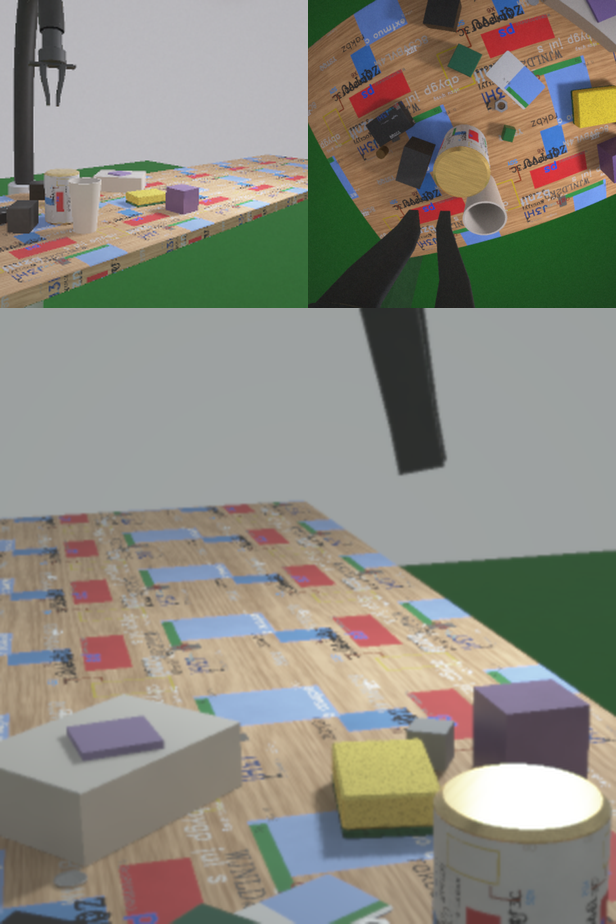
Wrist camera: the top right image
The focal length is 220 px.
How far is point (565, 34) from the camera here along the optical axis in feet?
0.970

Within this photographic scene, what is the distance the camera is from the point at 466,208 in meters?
0.309

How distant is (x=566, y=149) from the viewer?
373 mm

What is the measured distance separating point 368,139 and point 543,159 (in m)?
0.323

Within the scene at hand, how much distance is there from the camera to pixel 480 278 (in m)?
1.773

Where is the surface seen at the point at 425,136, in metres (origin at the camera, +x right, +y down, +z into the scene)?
(-0.062, -0.030, 0.378)

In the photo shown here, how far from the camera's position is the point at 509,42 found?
309mm

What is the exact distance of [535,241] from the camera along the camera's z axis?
5.129ft

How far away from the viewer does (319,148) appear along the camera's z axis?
1.348m

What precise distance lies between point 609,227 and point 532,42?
5.951ft

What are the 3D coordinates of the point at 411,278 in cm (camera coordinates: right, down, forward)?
(-36.7, 89.5, 140.1)

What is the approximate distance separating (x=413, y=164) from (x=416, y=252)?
0.269 m

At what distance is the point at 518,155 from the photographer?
15.04 inches

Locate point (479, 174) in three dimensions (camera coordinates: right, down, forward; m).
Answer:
(0.022, 0.026, 0.277)

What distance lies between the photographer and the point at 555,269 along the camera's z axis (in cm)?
170.3

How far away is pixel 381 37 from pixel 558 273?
218.1 cm
